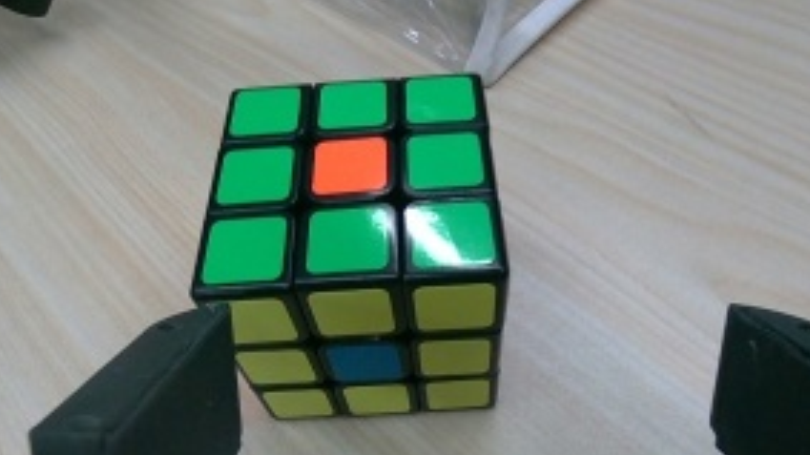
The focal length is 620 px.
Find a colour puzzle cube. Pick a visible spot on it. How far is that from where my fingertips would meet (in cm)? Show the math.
Where the fingertips would meet: pixel (471, 330), depth ~ 11.2 cm
Colour puzzle cube: pixel (353, 256), depth ~ 11.1 cm
Forward = object depth - fingertip depth = 11.1 - 11.2 = -0.1 cm
Right of the fingertips ~ -2.1 cm
Down from the fingertips ~ -1.3 cm
Straight-line distance = sqrt(forward**2 + right**2 + down**2) = sqrt((-0.1)**2 + (-2.1)**2 + (-1.3)**2) = 2.5 cm
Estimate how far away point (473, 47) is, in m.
0.222
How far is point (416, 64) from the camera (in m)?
0.231
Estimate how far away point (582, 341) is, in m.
0.162
